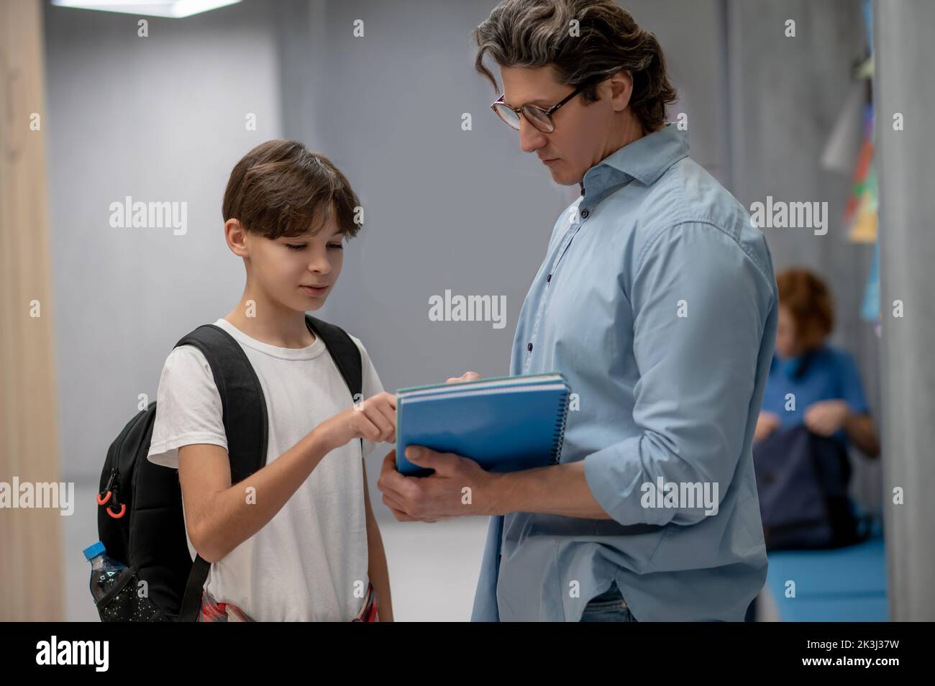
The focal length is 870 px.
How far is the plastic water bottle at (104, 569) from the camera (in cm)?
176.3
